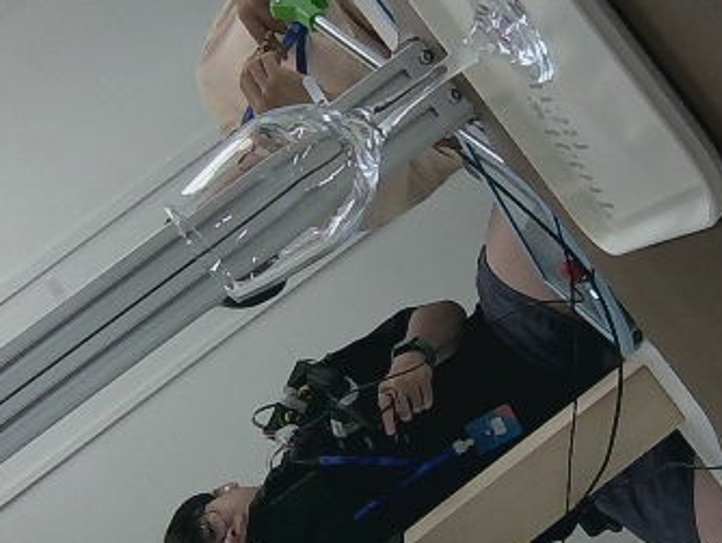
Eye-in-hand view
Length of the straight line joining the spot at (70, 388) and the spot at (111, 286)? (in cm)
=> I'd say 7.4 centimeters.
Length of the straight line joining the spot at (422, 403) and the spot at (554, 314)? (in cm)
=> I'd say 24.6 centimeters.
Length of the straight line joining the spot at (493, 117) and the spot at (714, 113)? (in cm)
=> I'd say 30.2 centimeters.
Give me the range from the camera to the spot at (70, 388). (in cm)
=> Depth: 68.1 centimeters.
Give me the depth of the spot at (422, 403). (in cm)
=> It's about 154.7 centimeters away.
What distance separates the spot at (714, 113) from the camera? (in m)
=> Close to 0.379 meters.
